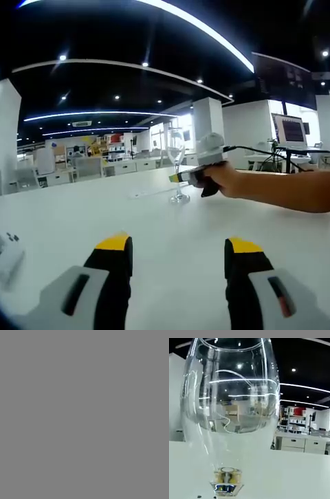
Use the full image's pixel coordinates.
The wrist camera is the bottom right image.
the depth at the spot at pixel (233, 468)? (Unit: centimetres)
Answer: 7cm
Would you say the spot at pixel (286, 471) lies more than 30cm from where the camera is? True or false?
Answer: true
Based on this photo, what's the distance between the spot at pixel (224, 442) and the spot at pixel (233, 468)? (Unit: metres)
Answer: 0.02m
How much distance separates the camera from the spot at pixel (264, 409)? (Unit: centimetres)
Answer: 7cm
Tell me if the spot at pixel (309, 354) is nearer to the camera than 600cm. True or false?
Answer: true
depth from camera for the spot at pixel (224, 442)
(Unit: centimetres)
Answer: 7cm
